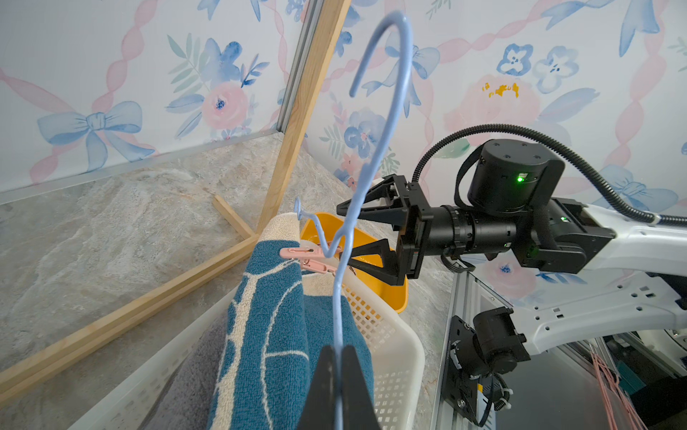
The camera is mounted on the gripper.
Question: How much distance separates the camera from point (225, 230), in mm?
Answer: The depth of point (225, 230) is 478 mm.

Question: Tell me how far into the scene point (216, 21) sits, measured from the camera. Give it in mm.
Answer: From the viewpoint of this photo, point (216, 21) is 489 mm away.

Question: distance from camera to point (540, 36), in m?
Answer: The depth of point (540, 36) is 0.486 m.

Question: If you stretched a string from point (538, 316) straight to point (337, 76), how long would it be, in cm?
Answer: The estimated distance from point (337, 76) to point (538, 316) is 72.8 cm.

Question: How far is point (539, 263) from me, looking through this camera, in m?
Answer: The distance between the lens and point (539, 263) is 0.257 m.

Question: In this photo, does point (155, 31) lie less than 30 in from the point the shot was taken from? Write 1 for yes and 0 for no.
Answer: 1

